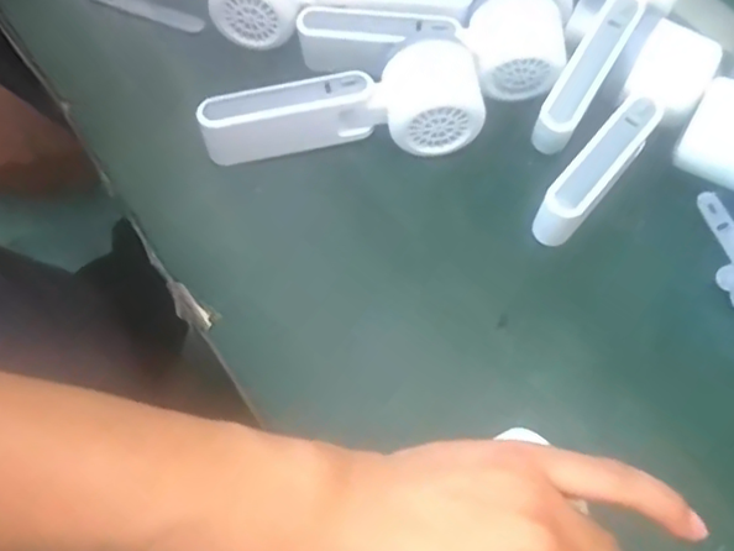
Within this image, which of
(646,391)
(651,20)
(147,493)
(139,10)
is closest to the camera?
(147,493)

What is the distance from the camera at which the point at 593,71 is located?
440 mm

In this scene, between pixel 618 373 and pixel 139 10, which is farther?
pixel 139 10

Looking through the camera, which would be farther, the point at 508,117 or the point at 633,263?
the point at 508,117

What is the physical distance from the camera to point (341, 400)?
0.420m

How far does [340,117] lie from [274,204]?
0.065m

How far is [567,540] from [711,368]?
18.7 cm

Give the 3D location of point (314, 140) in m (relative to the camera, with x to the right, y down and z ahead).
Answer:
(-0.032, -0.083, 0.451)

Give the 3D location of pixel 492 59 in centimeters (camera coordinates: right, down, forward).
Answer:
(7.7, -13.3, 45.2)

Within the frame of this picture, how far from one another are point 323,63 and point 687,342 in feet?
0.919

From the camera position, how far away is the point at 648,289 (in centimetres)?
42.6

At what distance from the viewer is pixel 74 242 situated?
110.8 centimetres

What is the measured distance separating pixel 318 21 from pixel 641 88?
20.5cm

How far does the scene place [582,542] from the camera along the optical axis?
0.274m

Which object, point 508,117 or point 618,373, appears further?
point 508,117

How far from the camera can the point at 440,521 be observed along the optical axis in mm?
269

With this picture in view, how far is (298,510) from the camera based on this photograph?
0.911 ft

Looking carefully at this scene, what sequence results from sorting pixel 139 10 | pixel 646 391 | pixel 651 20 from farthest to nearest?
pixel 139 10 → pixel 651 20 → pixel 646 391

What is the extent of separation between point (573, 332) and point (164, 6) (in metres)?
0.358

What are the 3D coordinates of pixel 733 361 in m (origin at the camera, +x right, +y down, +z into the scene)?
(0.203, 0.048, 0.406)

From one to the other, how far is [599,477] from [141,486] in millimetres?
171

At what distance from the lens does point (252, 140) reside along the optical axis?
1.446 ft

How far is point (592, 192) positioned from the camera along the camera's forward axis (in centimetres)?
41.0
